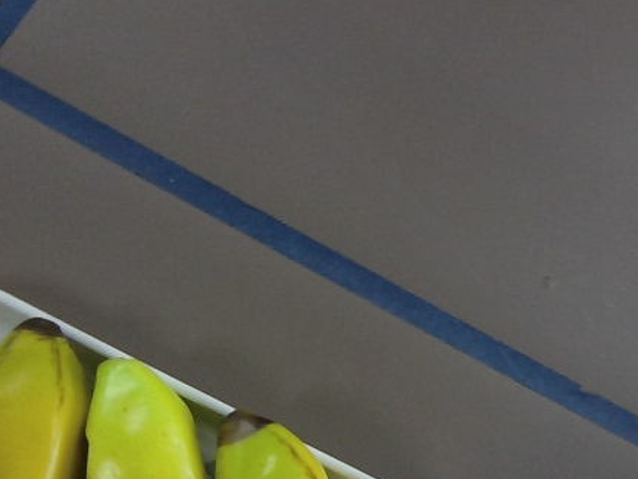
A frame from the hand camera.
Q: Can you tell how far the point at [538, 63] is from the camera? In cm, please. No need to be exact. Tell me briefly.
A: The distance between the lens and the point at [538, 63] is 26 centimetres.
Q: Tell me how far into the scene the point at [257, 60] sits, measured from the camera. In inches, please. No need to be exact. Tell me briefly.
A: Relative to the camera, the point at [257, 60] sits at a depth of 10 inches.
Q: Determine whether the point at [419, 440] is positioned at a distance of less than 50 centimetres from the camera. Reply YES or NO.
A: YES.
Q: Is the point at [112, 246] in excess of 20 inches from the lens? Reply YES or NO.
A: NO.
